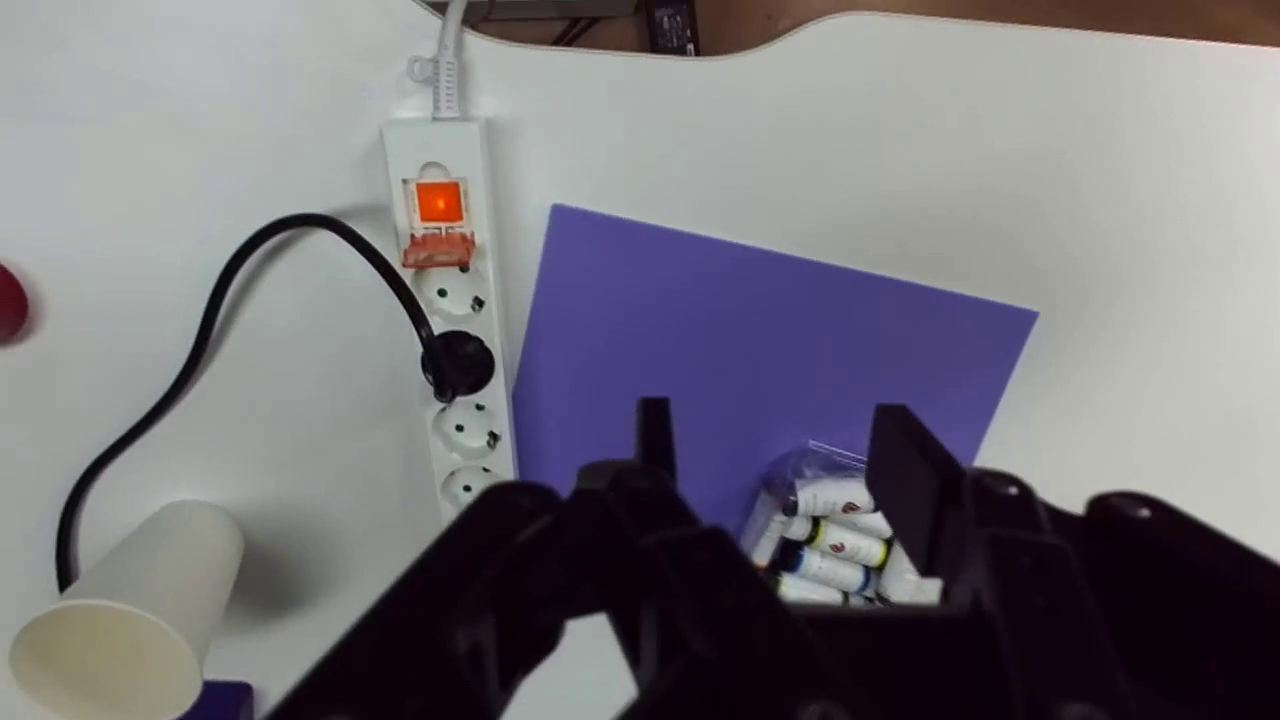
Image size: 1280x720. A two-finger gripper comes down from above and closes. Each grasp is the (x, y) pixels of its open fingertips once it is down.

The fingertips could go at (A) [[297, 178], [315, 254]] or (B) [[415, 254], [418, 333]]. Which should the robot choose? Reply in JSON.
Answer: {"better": "A", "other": "finger_hits_object"}

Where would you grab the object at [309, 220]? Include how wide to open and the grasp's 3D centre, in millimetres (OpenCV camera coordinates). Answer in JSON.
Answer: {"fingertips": [[375, 302], [457, 287]], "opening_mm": 40, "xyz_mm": [-109, -33, 352]}

